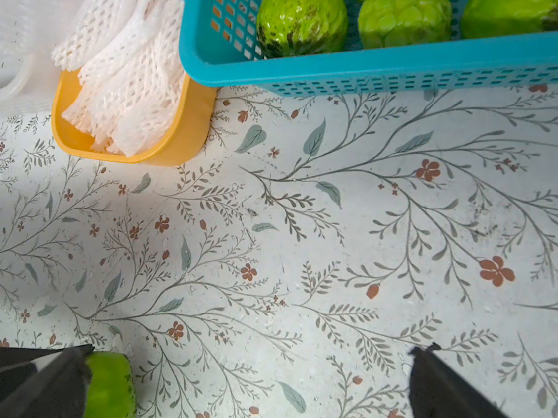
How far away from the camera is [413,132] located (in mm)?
272

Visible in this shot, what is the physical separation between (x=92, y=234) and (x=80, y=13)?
0.707ft

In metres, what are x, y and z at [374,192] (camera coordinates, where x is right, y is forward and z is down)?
(0.075, 0.276, -0.013)

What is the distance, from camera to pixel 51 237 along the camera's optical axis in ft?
1.258

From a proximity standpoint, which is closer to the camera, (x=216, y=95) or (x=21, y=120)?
(x=216, y=95)

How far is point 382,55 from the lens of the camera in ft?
0.577

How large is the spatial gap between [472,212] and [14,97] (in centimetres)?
40.7

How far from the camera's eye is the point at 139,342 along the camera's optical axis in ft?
1.066

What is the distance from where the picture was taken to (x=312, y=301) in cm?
28.0

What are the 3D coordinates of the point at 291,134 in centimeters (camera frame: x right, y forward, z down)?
(1.0, 30.3, -6.4)

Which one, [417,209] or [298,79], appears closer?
[298,79]

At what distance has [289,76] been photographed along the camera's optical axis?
191 mm

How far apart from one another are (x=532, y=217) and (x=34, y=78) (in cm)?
42.3

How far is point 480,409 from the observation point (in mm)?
79

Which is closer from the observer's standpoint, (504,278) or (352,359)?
(504,278)

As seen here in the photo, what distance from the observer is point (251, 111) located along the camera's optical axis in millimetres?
320

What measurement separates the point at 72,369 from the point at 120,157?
224 mm

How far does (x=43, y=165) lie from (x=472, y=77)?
47.3 centimetres

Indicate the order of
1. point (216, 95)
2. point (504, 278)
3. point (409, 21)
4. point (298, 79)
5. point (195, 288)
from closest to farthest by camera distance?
point (298, 79) → point (409, 21) → point (504, 278) → point (195, 288) → point (216, 95)

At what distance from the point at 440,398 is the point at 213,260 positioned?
246mm

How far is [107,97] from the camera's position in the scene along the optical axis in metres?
0.282

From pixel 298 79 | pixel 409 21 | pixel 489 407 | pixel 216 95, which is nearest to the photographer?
pixel 489 407

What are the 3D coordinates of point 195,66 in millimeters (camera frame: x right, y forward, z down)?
(-57, 215, -90)
